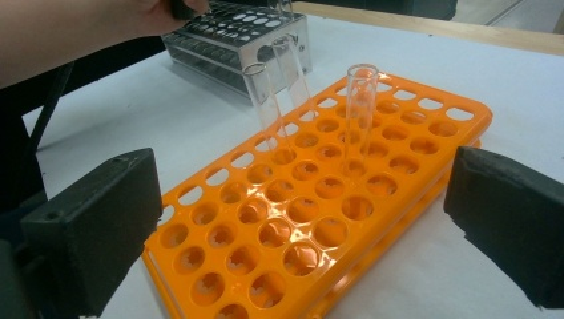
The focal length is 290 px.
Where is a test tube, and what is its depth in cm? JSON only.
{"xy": [256, 73], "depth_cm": 16.2}
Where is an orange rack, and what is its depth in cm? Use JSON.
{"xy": [278, 229], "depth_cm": 16.9}
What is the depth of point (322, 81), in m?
0.367
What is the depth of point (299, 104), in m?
0.235
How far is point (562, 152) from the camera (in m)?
0.225
